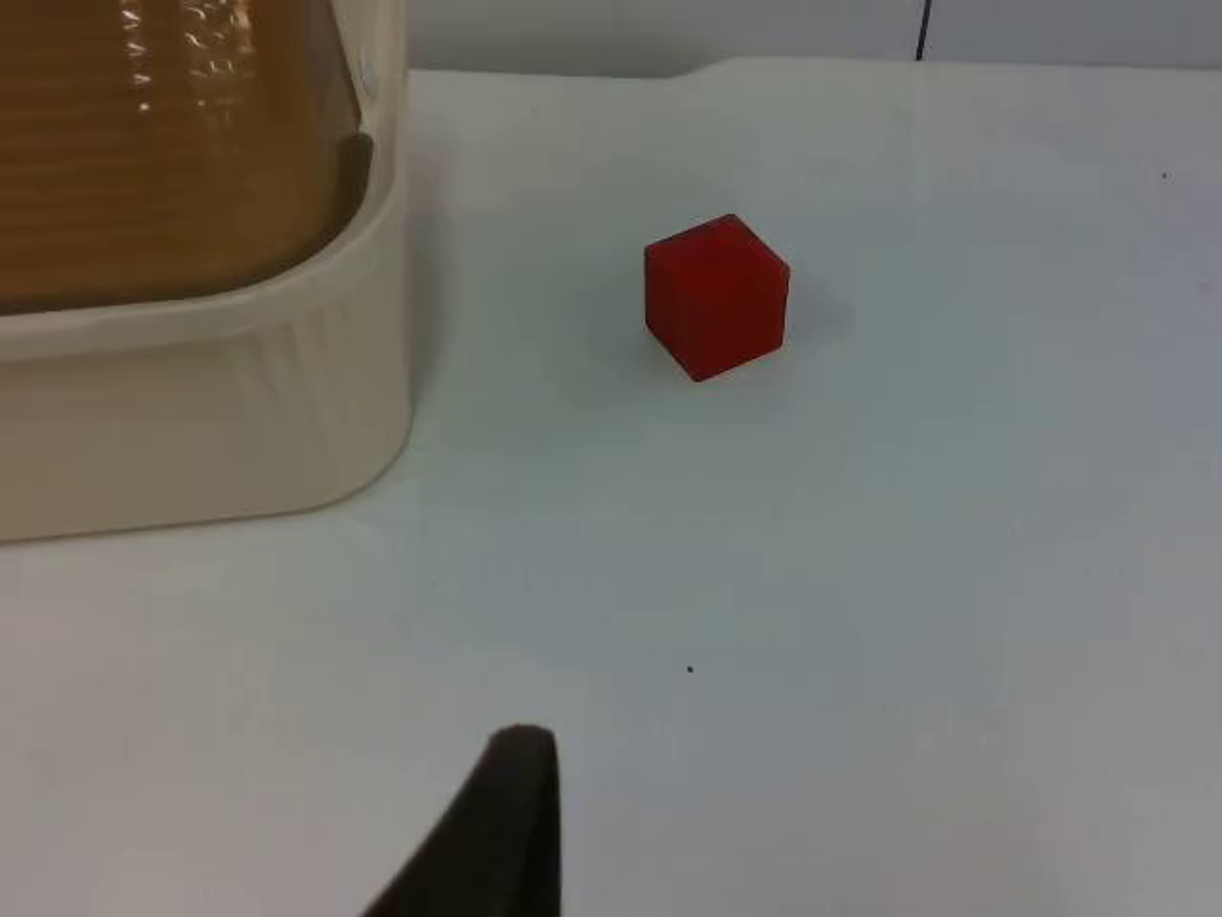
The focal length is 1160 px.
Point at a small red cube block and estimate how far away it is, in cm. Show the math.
Pixel: (716, 297)
Opposite edges: (690, 227), (744, 364)
Apparent size = sqrt((744 - 690)^2 + (364 - 227)^2) = 147 px
Physical size ≈ 6.9 cm
Distance from the camera = focal length * physical size / apparent size = 1160 * 6.9 / 147 = 54.4 cm
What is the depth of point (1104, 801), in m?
0.406
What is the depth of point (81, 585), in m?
0.489
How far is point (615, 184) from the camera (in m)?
0.659
